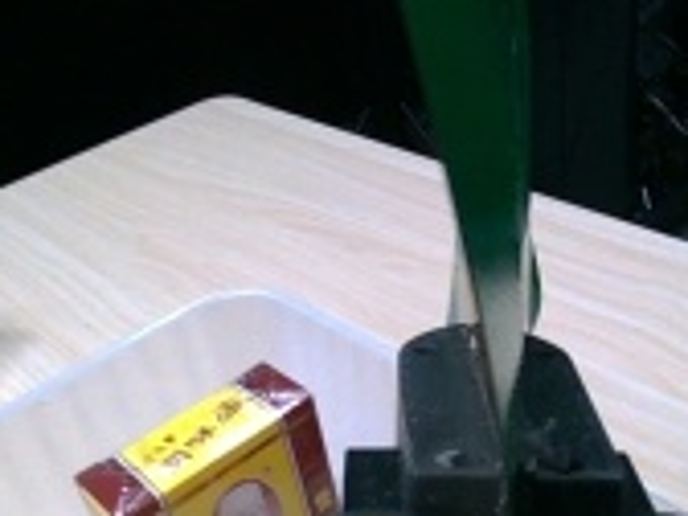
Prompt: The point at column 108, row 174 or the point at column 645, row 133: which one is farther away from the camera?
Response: the point at column 645, row 133

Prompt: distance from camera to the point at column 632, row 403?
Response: 392 mm

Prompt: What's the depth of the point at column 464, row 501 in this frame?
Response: 73 mm

